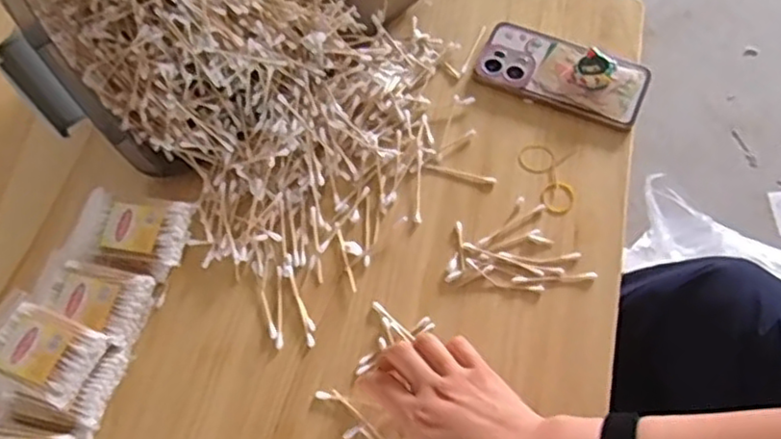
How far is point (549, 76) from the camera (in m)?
0.662
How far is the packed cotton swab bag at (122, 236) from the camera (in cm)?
57.7
